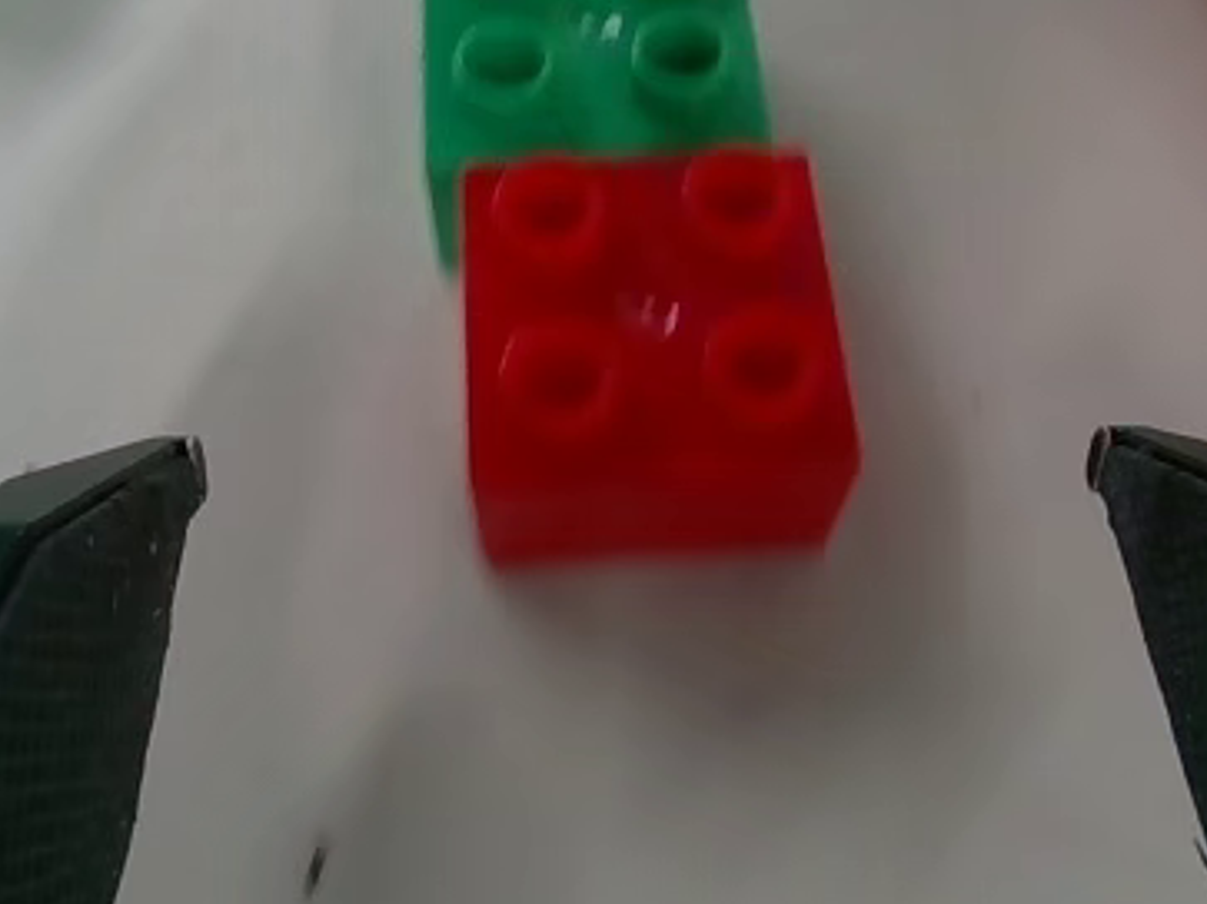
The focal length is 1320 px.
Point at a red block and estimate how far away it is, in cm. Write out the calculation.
Pixel: (653, 337)
Opposite edges: (647, 162), (670, 550)
Size in pixels = sqrt((670 - 647)^2 + (550 - 162)^2) = 389 px
Real size ≈ 3.4 cm
Distance from the camera = focal length * real size / size in pixels = 1320 * 3.4 / 389 = 11.5 cm
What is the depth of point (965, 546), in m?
0.12
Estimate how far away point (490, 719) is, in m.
0.12
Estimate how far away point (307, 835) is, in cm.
11.1
